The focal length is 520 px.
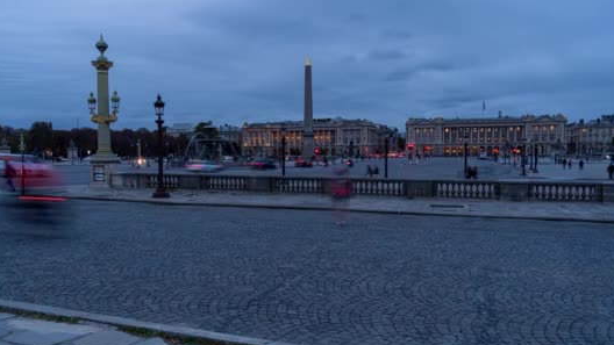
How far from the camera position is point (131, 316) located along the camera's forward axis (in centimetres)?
683

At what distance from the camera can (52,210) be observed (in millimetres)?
18683

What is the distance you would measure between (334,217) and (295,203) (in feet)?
14.3

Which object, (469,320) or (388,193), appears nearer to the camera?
(469,320)

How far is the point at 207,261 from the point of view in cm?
1035

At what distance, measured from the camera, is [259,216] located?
18807 mm

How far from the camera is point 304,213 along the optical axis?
20.2 m

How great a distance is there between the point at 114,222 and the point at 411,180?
1446 cm

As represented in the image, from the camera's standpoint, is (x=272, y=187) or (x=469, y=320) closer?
(x=469, y=320)

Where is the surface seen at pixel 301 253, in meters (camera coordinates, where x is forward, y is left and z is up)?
(11.33, 0.12, -1.79)

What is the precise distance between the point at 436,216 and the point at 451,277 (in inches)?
394

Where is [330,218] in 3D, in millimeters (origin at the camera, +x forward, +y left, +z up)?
(18135, -832, -1633)

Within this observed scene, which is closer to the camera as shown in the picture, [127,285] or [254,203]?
[127,285]

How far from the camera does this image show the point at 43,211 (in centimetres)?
1798

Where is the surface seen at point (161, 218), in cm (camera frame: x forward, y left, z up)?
(1786, 508, -162)

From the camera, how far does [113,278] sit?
8939 mm

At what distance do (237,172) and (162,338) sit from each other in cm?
5713

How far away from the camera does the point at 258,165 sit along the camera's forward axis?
75.5m

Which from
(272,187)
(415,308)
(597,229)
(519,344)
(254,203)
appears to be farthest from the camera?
(272,187)

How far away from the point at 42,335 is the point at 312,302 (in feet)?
11.7

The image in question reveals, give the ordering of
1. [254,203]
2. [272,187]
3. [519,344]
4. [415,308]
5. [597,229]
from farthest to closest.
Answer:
[272,187] > [254,203] > [597,229] > [415,308] > [519,344]

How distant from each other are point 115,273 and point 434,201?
1690 cm

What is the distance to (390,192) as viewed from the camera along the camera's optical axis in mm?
26197
